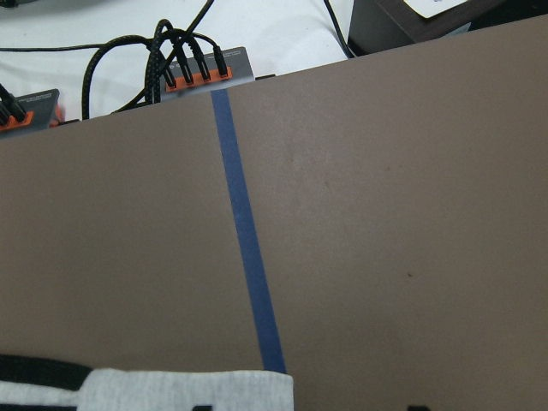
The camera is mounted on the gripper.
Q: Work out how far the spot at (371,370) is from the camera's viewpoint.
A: 18.5cm
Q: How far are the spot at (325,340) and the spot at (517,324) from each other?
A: 9.2cm
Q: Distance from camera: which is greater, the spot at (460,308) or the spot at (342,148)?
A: the spot at (342,148)
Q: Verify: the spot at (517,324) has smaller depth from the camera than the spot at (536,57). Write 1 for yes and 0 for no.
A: 1
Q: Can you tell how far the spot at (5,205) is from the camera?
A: 22.5cm
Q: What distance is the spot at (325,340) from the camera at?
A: 19.1cm
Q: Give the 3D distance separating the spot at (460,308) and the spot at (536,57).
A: 16.9cm
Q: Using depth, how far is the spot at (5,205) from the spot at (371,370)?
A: 21.7cm
